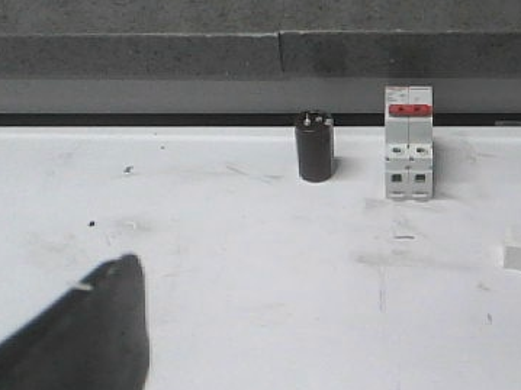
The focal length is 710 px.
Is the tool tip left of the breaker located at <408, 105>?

yes

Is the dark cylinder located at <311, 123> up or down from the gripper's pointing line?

down

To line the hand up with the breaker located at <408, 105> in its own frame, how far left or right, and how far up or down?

4.6 cm to the right, 10.8 cm down

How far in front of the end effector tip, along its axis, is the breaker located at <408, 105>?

roughly 39.1 cm

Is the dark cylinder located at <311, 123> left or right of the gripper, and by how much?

2.6 cm to the left

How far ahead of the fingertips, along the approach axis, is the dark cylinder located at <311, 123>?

roughly 40.8 cm

